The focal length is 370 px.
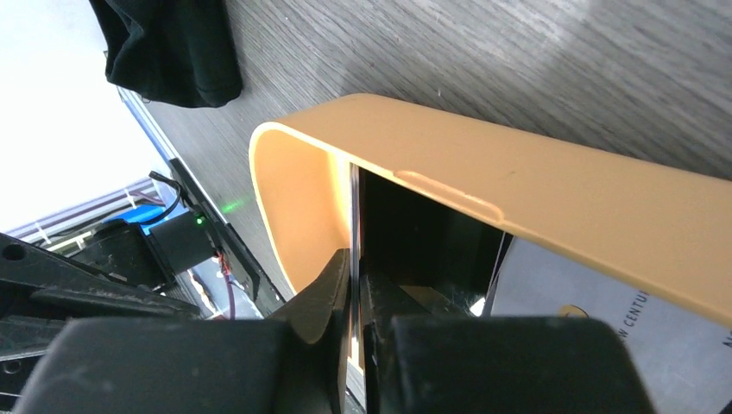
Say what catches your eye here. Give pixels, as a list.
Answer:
- thin card (355, 197)

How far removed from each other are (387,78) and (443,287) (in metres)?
0.08

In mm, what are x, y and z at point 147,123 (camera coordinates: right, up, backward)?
(-297, 122, -514)

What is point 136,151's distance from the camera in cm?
67.1

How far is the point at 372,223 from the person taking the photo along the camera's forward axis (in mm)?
139

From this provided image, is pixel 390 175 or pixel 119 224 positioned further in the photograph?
pixel 119 224

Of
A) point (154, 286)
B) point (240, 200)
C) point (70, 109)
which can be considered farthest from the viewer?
point (70, 109)

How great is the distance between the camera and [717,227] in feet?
0.19

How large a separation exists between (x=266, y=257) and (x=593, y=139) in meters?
0.31

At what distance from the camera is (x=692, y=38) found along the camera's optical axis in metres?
0.07

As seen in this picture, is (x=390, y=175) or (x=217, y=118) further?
(x=217, y=118)

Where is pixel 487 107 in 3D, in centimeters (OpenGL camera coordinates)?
(3.5, 2.9, -10.4)

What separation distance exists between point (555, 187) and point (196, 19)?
0.19m

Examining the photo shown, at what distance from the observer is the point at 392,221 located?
13.5 cm

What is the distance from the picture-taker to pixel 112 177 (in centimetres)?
67.3

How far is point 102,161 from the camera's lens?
0.64m

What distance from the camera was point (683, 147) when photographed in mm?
74
